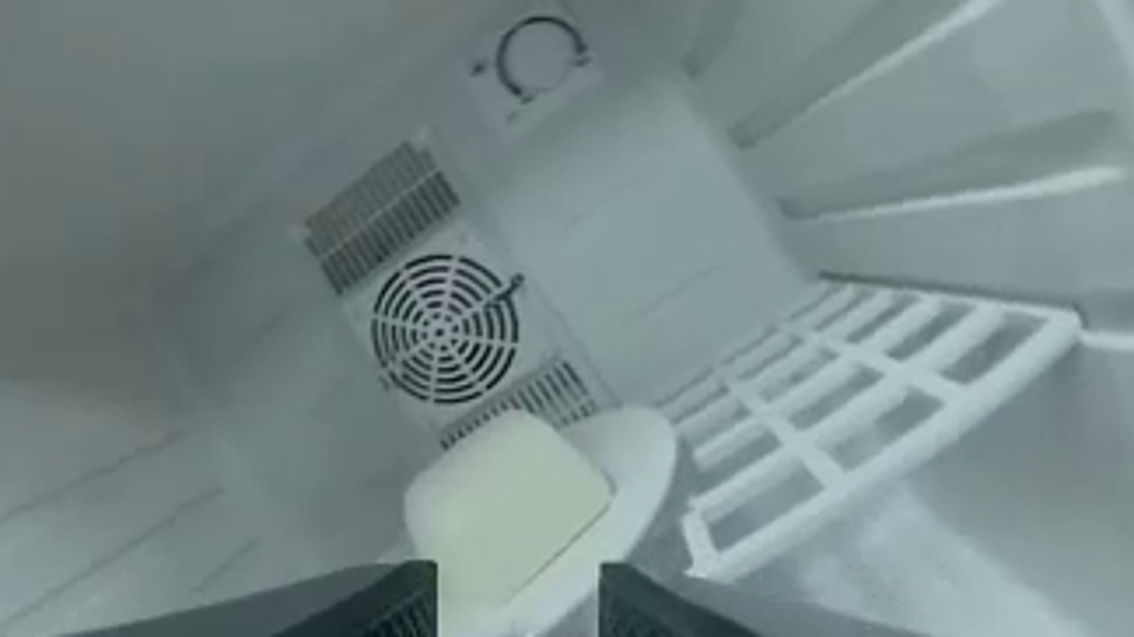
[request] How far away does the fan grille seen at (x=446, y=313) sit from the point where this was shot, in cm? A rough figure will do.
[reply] 28
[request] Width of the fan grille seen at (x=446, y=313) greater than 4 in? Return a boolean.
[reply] False
